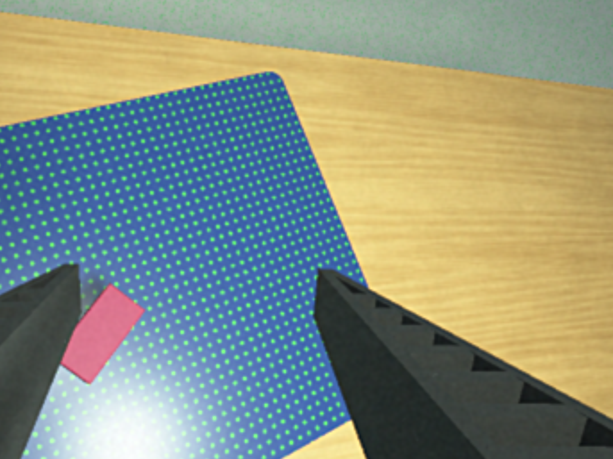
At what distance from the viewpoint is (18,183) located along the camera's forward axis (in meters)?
0.44

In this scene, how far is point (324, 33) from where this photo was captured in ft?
5.41

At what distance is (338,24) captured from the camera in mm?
1689

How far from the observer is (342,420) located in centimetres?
54.9

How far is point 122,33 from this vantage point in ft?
1.74

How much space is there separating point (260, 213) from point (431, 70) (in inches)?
13.93

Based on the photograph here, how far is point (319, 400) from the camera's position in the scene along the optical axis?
1.773 feet

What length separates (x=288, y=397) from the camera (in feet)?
1.72

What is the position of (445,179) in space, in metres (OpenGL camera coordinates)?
(0.175, 0.065, -0.713)

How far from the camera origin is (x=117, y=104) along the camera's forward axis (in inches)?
19.93

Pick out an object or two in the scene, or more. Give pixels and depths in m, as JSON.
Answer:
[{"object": "block", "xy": [100, 333], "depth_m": 0.400}]

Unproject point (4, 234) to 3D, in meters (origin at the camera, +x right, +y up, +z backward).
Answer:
(-0.278, -0.005, -0.420)

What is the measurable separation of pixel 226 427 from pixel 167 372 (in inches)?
3.18
